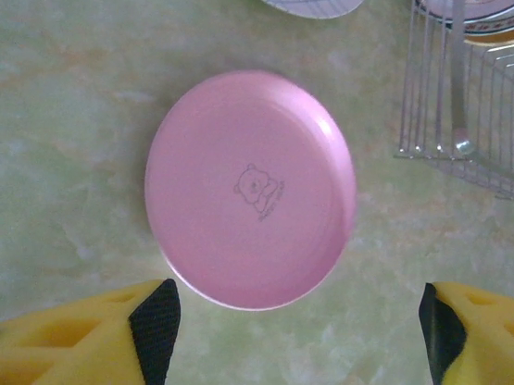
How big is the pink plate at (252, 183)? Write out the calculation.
Real size ≈ 19.6 cm
Edge pixels: (250, 71), (250, 309)
Size in the image = 309 - 71 = 238 px
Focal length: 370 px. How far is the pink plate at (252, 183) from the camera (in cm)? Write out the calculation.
Distance from the camera = focal length * real size / size in the image = 370 * 19.6 / 238 = 30.5 cm
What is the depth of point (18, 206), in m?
0.233
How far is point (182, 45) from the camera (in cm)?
30.9
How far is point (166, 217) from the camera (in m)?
0.273
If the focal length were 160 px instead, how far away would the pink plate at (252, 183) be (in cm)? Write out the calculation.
Distance from the camera = focal length * real size / size in the image = 160 * 19.6 / 238 = 13.2 cm
